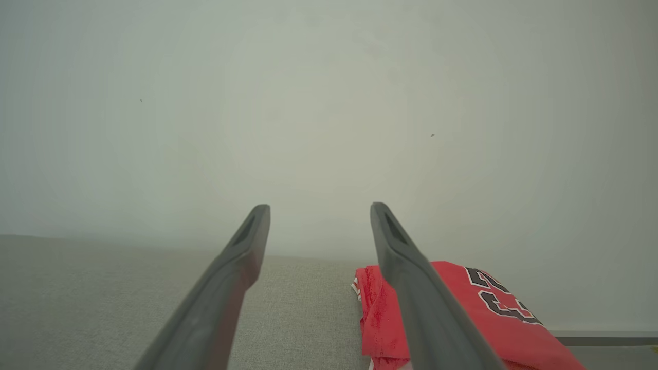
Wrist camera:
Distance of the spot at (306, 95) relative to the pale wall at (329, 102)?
0.045 meters
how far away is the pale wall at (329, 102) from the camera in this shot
0.483 meters
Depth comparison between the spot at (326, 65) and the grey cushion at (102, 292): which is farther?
the spot at (326, 65)
